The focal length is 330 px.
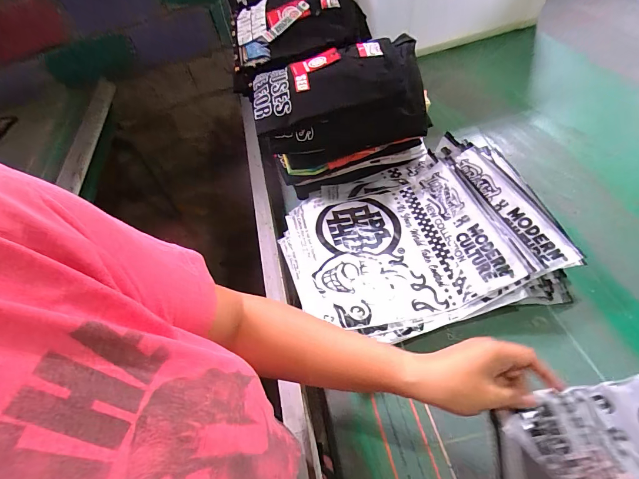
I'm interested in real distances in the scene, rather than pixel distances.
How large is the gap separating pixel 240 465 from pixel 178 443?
0.162 ft

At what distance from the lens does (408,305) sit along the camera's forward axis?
48.2cm

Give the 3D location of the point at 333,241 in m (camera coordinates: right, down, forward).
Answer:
(0.023, 0.003, 0.556)

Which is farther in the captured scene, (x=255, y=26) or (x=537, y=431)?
(x=255, y=26)

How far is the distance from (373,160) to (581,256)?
0.379 m

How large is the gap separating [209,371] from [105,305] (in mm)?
81

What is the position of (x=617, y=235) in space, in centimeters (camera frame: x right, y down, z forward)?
(47.4, -0.7, 53.2)

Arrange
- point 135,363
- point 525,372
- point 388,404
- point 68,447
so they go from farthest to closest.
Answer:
point 388,404 > point 525,372 > point 135,363 > point 68,447

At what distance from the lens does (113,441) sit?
0.171 meters

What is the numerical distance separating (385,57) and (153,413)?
2.086 ft

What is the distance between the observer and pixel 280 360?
1.150 feet

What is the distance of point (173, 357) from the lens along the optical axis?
211 millimetres

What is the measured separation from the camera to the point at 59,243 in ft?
0.592

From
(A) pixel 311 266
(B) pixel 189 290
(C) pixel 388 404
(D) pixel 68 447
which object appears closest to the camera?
(D) pixel 68 447

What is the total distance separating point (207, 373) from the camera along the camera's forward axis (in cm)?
22.9

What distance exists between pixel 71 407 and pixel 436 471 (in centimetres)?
38.3

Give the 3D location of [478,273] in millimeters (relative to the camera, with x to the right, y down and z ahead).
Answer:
(229, 50, 483)

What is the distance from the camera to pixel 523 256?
1.542 ft

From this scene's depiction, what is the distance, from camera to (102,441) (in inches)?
6.61

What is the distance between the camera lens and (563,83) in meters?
0.942

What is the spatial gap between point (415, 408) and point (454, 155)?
0.431 meters

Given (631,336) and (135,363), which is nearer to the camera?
(135,363)

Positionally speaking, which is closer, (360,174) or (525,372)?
(525,372)
